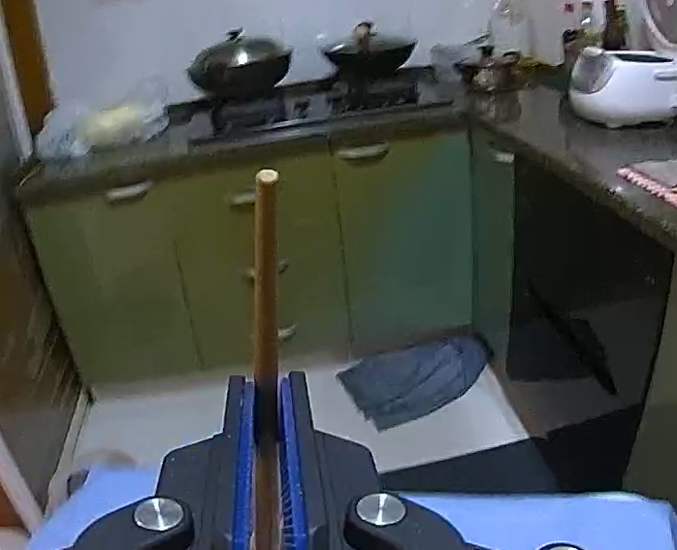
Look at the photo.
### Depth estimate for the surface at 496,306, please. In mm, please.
1717 millimeters

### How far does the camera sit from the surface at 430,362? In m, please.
1.908 meters

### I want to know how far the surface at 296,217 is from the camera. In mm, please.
1660 millimeters

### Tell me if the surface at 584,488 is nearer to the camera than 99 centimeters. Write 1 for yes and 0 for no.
0

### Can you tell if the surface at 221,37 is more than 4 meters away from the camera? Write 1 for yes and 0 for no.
0

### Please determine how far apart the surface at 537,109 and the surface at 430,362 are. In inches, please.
33.7 inches

